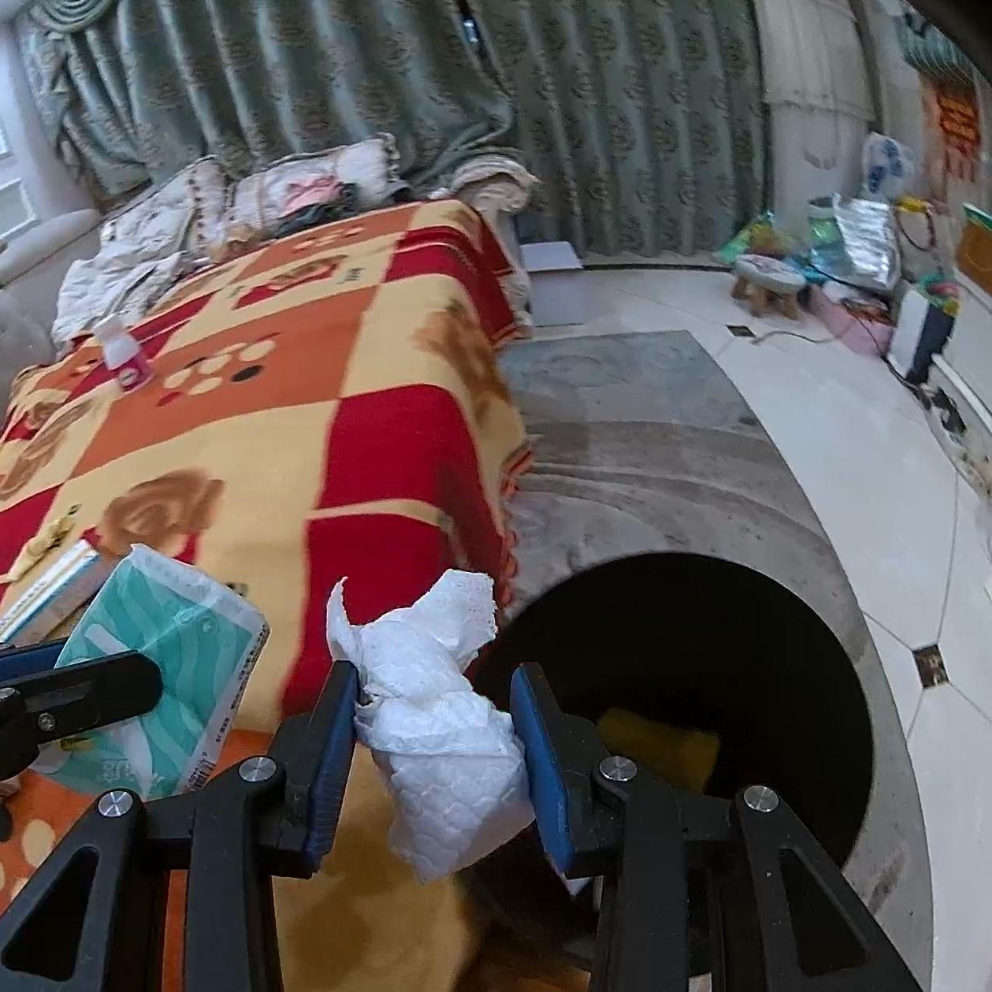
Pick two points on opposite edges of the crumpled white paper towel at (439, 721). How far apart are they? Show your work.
Actual size: about 3.0 cm
Opposite edges: (360, 736), (499, 711)
Size in the image = sqrt((499 - 360)^2 + (736 - 711)^2) = 141 px
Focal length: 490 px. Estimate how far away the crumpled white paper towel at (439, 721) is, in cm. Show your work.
Depth = focal length * actual size / size in the image = 490 * 3.0 / 141 = 10.4 cm
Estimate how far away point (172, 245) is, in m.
1.392
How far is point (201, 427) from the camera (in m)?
0.393
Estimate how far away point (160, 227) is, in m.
1.373
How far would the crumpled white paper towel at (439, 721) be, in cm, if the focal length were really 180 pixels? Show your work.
Depth = focal length * actual size / size in the image = 180 * 3.0 / 141 = 3.8 cm
